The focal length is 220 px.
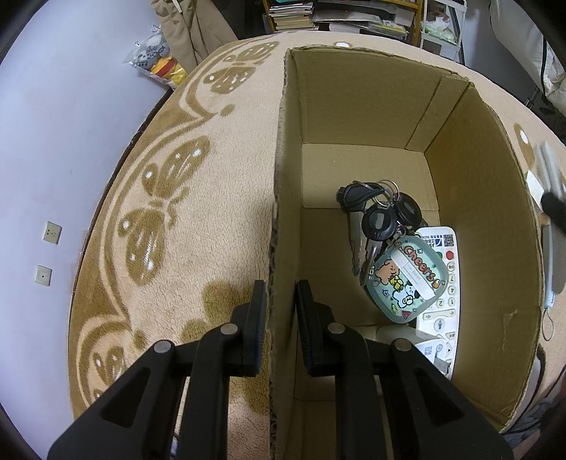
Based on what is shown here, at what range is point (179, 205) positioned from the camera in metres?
0.226

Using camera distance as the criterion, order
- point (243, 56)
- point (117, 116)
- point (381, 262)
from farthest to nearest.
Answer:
1. point (117, 116)
2. point (243, 56)
3. point (381, 262)

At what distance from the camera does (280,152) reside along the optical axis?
3.20 inches

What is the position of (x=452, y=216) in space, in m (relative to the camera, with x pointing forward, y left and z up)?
(0.146, -0.150, 0.013)

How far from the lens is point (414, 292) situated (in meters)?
0.122

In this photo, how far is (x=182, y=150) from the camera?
0.256 m

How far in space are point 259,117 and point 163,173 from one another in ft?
0.470

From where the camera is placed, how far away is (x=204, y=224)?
0.209 meters

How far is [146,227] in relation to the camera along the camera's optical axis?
23.1cm

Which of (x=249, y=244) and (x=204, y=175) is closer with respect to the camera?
(x=249, y=244)

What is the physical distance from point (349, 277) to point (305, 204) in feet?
0.235

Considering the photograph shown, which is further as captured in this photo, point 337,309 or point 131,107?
point 131,107

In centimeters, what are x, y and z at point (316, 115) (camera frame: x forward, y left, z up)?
(16.2, -3.0, 9.6)

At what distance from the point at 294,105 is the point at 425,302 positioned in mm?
152

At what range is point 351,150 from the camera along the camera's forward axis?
194mm

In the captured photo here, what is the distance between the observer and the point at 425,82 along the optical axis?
0.342ft

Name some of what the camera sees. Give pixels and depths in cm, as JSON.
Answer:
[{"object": "box", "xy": [353, 105], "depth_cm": 14.6}, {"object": "carpet", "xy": [219, 226], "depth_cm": 20.4}]

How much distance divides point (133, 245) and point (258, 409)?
231 millimetres
